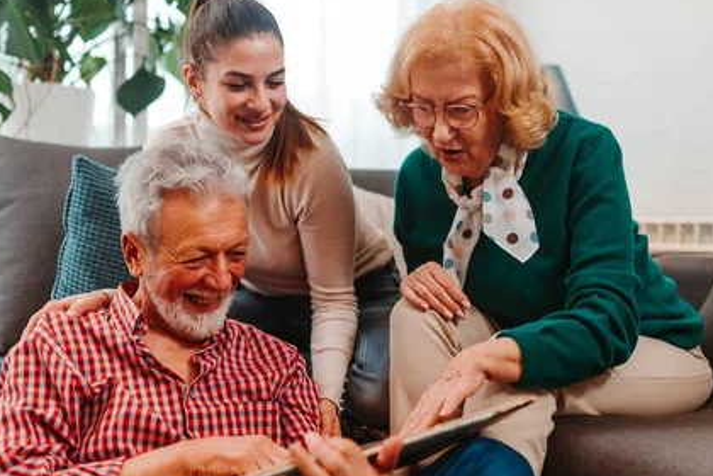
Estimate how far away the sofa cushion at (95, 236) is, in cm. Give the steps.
Edge pixels: (82, 154), (62, 299)
Physical size ≈ 27.6 cm
Apparent size = √((82 − 62)² + (299 − 154)²) = 146 px
Focal length ≈ 930 px
Depth = focal length × physical size ÷ apparent size = 930 × 27.6 ÷ 146 = 175.8 cm
